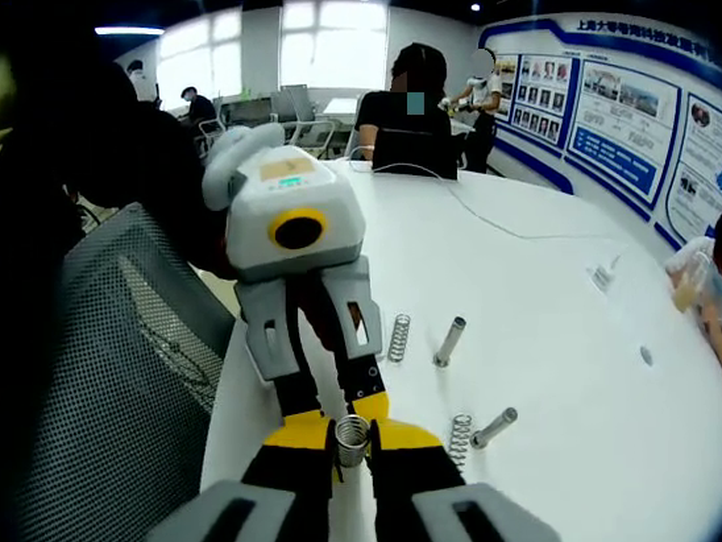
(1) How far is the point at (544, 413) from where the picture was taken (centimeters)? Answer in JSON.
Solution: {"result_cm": 20.3}
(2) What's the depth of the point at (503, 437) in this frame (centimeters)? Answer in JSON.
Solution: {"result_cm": 18.9}
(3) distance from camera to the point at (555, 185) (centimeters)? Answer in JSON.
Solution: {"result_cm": 235.5}
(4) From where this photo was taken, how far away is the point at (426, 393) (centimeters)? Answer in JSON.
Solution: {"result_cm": 22.6}
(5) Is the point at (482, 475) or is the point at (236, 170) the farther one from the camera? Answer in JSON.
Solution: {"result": "point at (482, 475)"}
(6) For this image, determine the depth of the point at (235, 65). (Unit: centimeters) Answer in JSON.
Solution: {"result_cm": 323.3}
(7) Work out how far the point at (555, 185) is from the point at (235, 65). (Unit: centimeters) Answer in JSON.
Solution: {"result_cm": 480.8}
